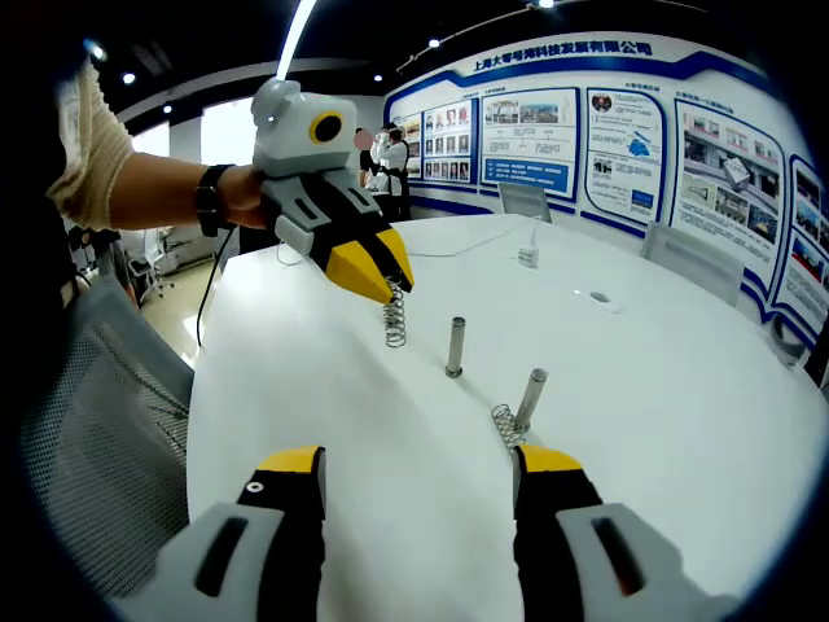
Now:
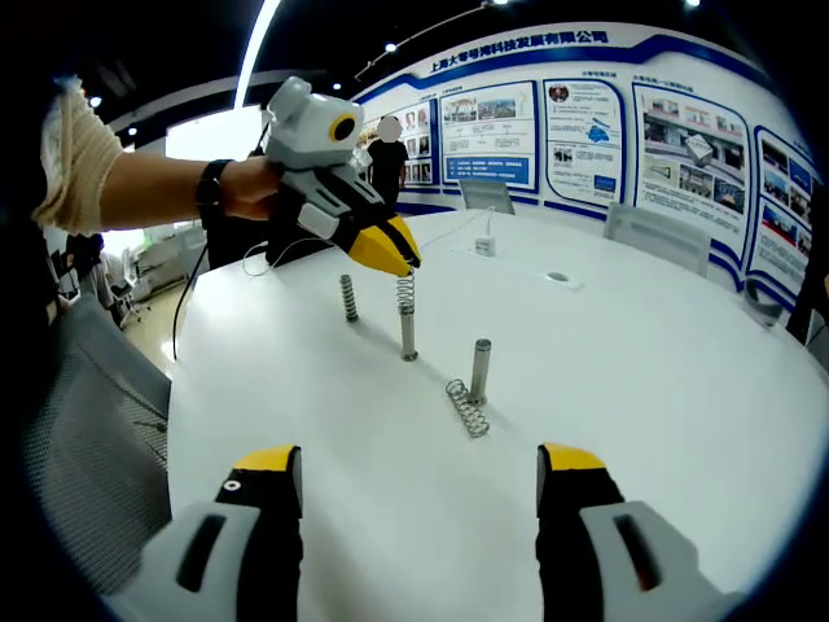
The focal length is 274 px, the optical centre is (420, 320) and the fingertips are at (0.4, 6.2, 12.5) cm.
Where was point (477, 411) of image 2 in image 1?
[520, 437]
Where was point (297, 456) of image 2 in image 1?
[322, 457]
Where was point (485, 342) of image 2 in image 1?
[541, 373]
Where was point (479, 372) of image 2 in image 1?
[529, 401]
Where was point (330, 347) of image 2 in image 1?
[365, 352]
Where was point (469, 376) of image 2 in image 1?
[517, 403]
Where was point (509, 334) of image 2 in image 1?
[553, 357]
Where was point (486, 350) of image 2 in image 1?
[541, 381]
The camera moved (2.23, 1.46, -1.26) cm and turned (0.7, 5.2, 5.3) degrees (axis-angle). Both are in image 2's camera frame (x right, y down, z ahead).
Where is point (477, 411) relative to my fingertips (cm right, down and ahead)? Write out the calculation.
Match in image 1: (520, 437)
Lens distortion: too large to triangulate
Estimated depth ≈ 19.3 cm
Right of the camera ≈ 4.3 cm
Down from the camera ≈ 6.8 cm
From the fingertips = (right, down, depth) − fingertips = (4.3, 6.8, 19.3) − (0.4, 6.2, 12.5) = (3.9, 0.6, 6.8) cm
Between the fingers? no
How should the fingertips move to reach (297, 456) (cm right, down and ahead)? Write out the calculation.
Match in image 1: (322, 457)
Lens distortion: too large to triangulate
Estimated depth ≈ 13.3 cm
Right of the camera ≈ -7.1 cm
Down from the camera ≈ 7.9 cm
From the fingertips = (right, down, depth) − fingertips = (-7.1, 7.9, 13.3) − (0.4, 6.2, 12.5) = (-7.5, 1.7, 0.8) cm
Between the fingers? no
